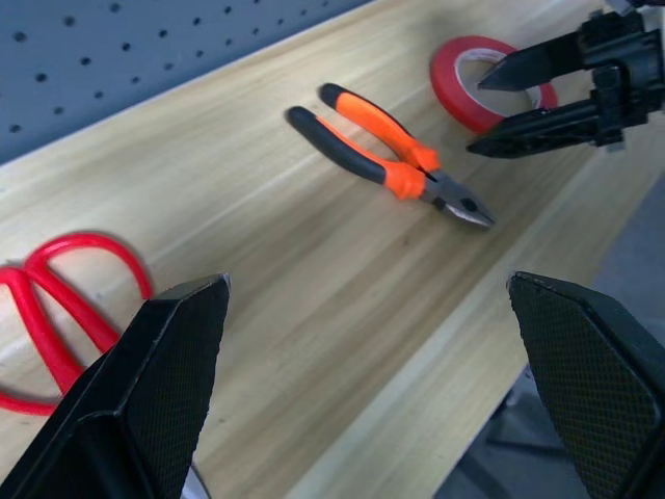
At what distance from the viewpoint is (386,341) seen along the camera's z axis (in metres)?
0.245

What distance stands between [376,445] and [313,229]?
133 millimetres

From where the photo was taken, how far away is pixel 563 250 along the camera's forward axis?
304 mm

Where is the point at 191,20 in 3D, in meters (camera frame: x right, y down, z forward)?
(-0.097, -0.164, 0.286)

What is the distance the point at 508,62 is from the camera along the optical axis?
30.8cm

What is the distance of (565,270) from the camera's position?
297mm

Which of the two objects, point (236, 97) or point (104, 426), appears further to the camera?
point (236, 97)

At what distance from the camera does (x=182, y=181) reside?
26.1 cm

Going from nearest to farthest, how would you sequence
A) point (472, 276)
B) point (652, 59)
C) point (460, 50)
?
point (652, 59) → point (472, 276) → point (460, 50)

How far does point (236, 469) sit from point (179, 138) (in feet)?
0.672

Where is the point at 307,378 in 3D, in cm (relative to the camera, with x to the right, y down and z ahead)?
(-1.3, 7.0, 22.6)

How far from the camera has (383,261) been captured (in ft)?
0.877

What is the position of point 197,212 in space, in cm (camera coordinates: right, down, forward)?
(-8.2, -2.5, 25.4)

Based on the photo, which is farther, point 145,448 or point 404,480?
point 404,480

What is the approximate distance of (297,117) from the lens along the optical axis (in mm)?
283

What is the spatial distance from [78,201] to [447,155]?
0.838 ft

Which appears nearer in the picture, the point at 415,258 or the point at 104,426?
the point at 104,426

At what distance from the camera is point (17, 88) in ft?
0.781

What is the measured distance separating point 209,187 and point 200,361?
198 mm

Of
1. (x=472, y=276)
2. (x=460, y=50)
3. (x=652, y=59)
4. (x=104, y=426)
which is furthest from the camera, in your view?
(x=460, y=50)

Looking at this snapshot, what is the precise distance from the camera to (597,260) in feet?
1.007

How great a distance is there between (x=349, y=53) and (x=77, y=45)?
0.201 m

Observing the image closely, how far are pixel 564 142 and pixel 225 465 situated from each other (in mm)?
263
